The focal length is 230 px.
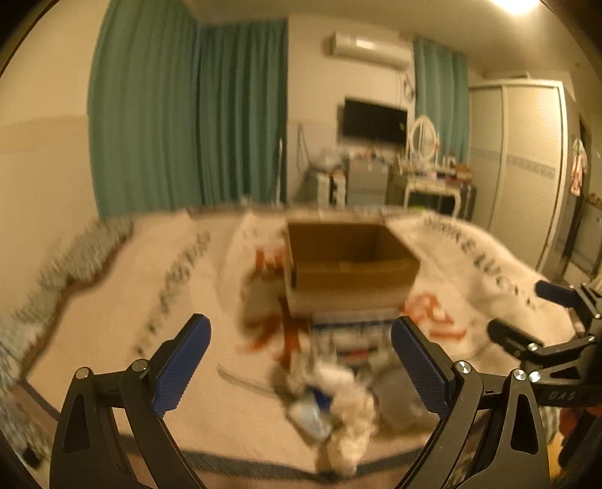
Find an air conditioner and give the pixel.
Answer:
(369,49)

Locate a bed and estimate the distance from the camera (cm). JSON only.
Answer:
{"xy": [112, 308], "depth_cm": 30.5}

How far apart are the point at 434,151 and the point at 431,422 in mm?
2746

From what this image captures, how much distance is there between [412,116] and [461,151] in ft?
2.676

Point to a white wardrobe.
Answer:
(523, 165)

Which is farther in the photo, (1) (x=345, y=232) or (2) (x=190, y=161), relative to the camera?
(2) (x=190, y=161)

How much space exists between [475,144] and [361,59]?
169.2cm

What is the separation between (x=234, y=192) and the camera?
7.640ft

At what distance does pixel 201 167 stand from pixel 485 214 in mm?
3172

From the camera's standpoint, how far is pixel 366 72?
181.4 centimetres

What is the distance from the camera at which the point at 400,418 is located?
199 millimetres

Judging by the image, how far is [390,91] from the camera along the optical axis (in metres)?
1.910

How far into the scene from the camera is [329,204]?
2.017 m

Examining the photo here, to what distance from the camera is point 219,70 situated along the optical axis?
172.4 centimetres

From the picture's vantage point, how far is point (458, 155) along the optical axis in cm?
216.6

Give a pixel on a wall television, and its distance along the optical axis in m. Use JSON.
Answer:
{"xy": [374, 120], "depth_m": 2.001}

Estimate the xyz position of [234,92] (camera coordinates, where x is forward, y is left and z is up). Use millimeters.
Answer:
(1871, 633, 1611)

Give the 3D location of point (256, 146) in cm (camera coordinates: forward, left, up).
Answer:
(215.9, 42.1, 108.4)

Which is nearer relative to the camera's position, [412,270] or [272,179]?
[412,270]

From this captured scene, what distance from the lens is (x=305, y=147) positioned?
2158mm

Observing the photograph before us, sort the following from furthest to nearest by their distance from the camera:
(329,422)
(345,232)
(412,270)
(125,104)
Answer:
1. (125,104)
2. (345,232)
3. (412,270)
4. (329,422)
